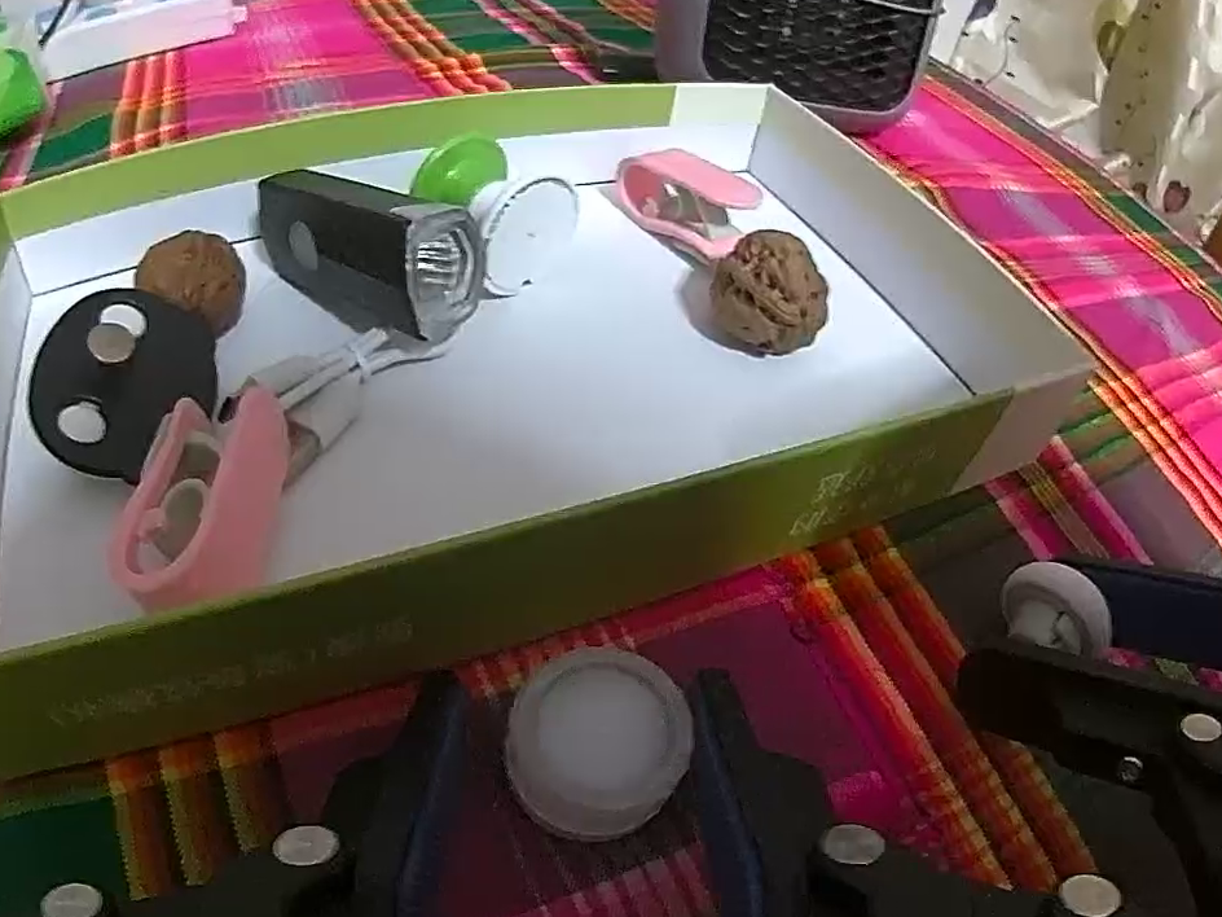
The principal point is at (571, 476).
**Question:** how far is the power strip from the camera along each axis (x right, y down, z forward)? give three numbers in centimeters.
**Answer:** -21.0, -23.6, 30.2

